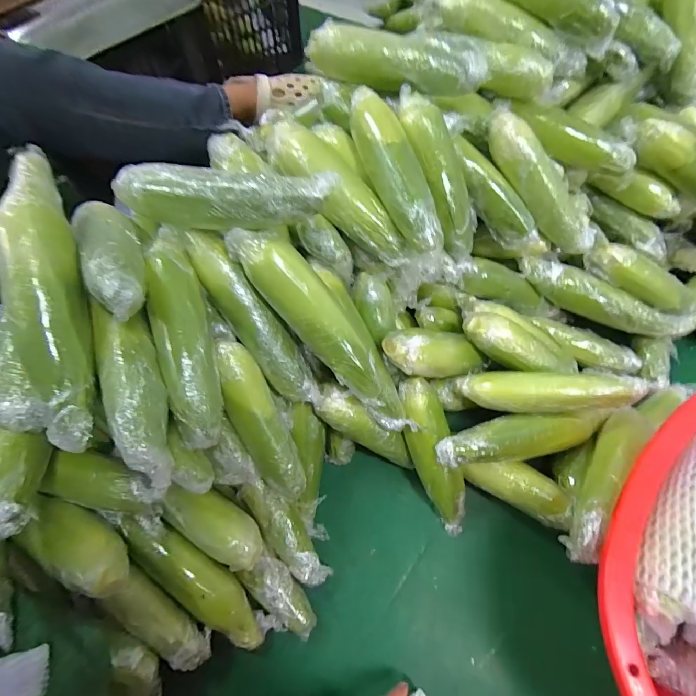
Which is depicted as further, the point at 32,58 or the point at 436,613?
the point at 32,58

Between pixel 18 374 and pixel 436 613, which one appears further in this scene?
pixel 436 613

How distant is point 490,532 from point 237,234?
1.563 ft

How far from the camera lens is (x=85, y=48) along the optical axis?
31.76 inches

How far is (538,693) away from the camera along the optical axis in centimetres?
42.8

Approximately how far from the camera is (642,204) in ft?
1.95

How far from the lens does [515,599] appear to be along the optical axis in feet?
1.55

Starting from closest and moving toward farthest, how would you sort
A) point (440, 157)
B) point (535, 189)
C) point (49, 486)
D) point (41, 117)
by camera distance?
point (49, 486)
point (440, 157)
point (535, 189)
point (41, 117)

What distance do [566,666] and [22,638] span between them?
0.55m

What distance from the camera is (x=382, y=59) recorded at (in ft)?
1.49

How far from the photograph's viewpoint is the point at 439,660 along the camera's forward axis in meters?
0.45

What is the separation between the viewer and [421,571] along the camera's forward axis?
19.54 inches

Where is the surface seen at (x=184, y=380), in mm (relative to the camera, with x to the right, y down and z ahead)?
(-151, 30, 357)

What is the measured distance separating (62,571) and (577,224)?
2.331 feet

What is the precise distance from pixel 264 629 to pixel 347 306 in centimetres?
40.0

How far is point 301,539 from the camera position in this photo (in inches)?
18.87

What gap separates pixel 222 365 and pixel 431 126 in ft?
1.19

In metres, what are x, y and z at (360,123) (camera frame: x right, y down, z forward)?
(0.015, -0.258, 0.443)

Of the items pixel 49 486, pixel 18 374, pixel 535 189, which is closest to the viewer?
pixel 18 374

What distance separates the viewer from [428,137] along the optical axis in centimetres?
44.8

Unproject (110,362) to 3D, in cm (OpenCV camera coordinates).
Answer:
(-21.3, 1.3, 34.5)

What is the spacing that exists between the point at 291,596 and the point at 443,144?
0.56 meters
